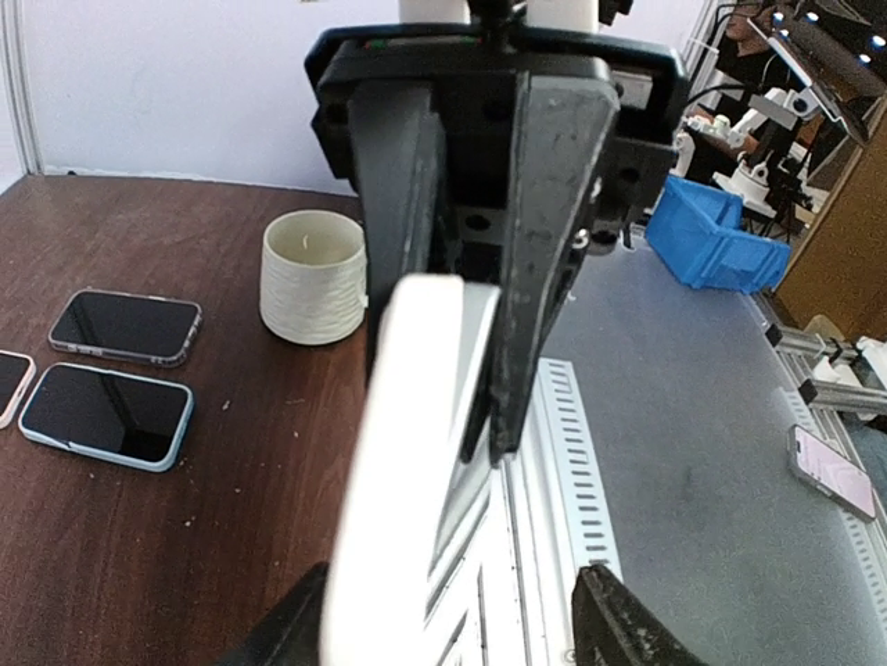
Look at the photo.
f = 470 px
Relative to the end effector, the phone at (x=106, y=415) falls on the left.
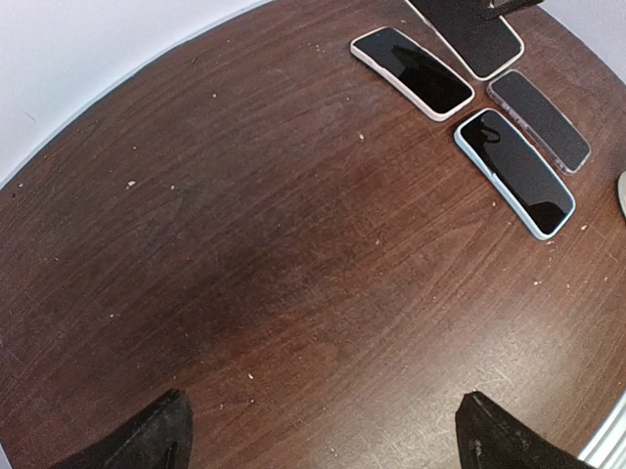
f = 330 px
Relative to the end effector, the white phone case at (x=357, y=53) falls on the right.
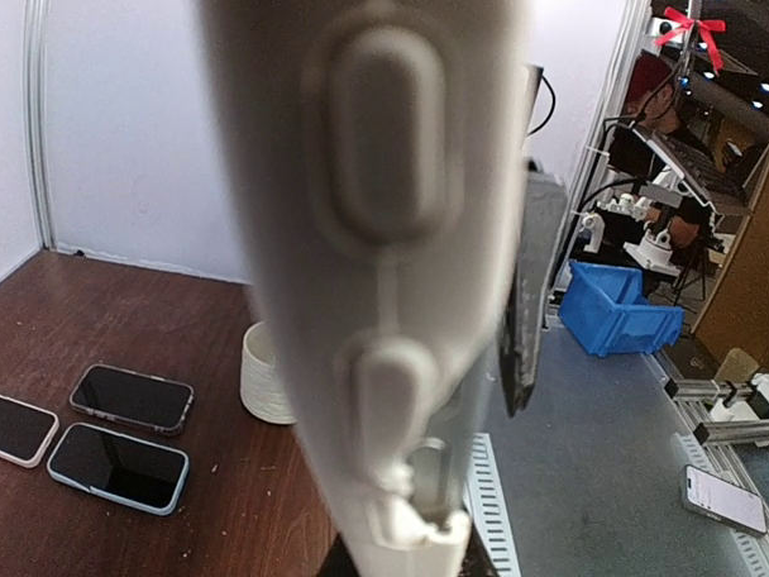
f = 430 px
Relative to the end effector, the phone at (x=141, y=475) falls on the left.
